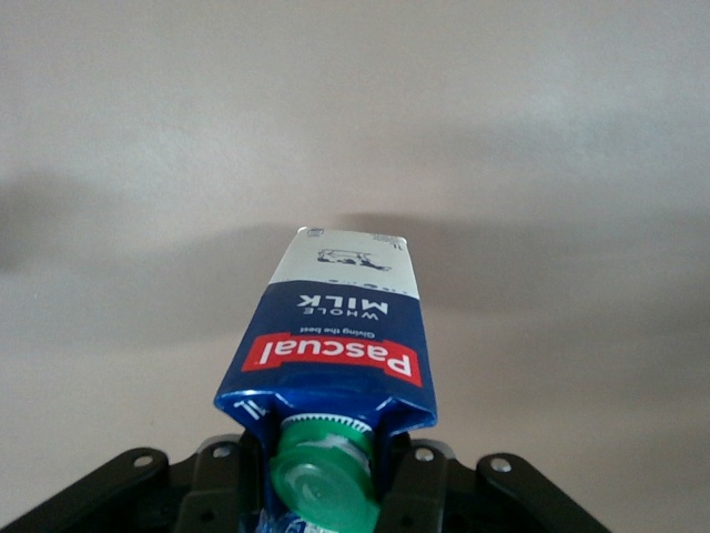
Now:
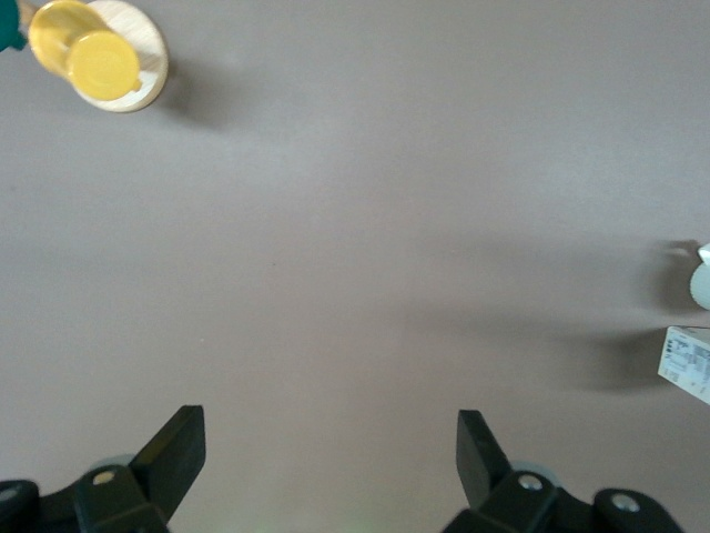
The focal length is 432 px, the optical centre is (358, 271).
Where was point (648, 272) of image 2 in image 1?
[658, 326]
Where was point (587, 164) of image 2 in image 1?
[546, 203]
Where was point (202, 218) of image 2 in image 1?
[33, 387]
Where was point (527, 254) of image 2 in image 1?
[488, 340]
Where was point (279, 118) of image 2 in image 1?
[91, 235]
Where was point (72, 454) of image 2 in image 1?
out of view
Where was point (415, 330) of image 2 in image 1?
hidden
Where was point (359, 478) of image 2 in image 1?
out of view
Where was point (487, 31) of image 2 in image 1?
[356, 43]
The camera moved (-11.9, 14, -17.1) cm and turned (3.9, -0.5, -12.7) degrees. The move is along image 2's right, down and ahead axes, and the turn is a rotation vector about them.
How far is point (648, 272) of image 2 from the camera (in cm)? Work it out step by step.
In image 1: (658, 326)
Lens distortion: small
With the camera's turn undone = (658, 326) rotated by (-3.9, 0.5, 12.7) degrees = (645, 423)
Parallax in y = 423 - 272 = 151 px
Pixels from centre = 423 - 271 = 152 px
Depth = (focal length * move down - pixels from centre * move ahead) / parallax = (432 * 14 - 152 * (-17.1)) / 151 = (6048 - (-2599.2)) / 151 = 8647.2 / 151 = 57.3 cm
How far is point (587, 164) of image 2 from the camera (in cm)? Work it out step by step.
In image 1: (546, 203)
Lens distortion: small
With the camera's turn undone = (546, 203) rotated by (-3.9, 0.5, 12.7) degrees = (557, 276)
Parallax in y = 276 - 164 = 112 px
Pixels from centre = 276 - 271 = 5 px
Depth = (focal length * move down - pixels from centre * move ahead) / parallax = (432 * 14 - 5 * (-17.1)) / 112 = (6048 - (-85.5)) / 112 = 6133.5 / 112 = 54.8 cm
